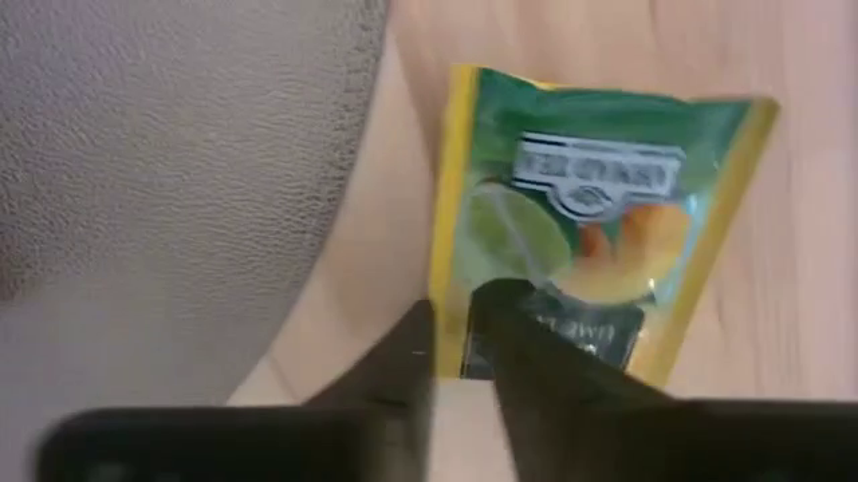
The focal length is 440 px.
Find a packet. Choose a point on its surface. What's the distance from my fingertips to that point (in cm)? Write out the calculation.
Where the fingertips would meet: pixel (469, 316), depth ≈ 10.9 cm
Packet: pixel (594, 180), depth ≈ 8.5 cm
Forward = object depth - fingertip depth = 8.5 - 10.9 = -2.4 cm
Right of the fingertips ≈ 2.2 cm
Down from the fingertips ≈ -3.1 cm
Total distance = √(forward² + right² + down²) = √((-2.4)² + 2.2² + (-3.1)²) = 4.5 cm
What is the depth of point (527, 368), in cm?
7.8
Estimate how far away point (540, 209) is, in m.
0.087
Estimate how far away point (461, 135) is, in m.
0.085
